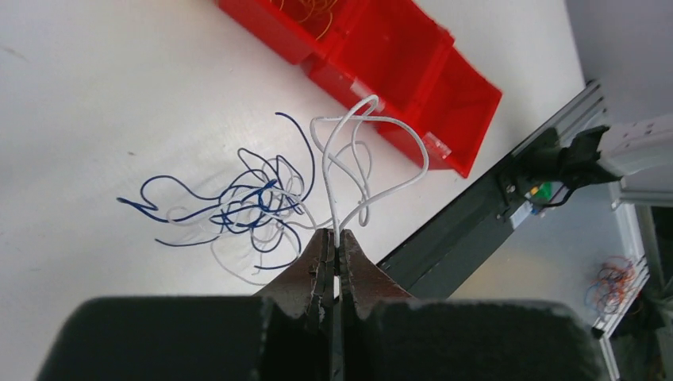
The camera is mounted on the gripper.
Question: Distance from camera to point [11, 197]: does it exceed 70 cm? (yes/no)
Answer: No

